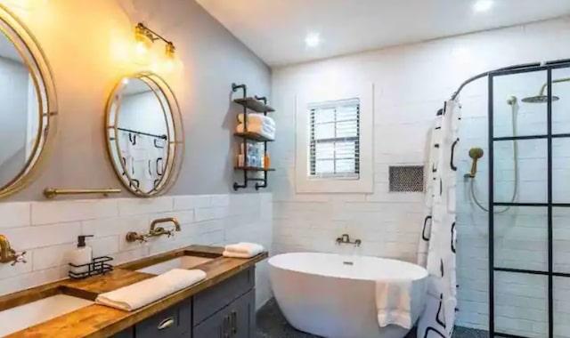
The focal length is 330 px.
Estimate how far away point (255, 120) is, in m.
3.13
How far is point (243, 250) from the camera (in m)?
2.07
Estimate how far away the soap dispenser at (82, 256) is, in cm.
154.1
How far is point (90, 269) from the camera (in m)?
1.59
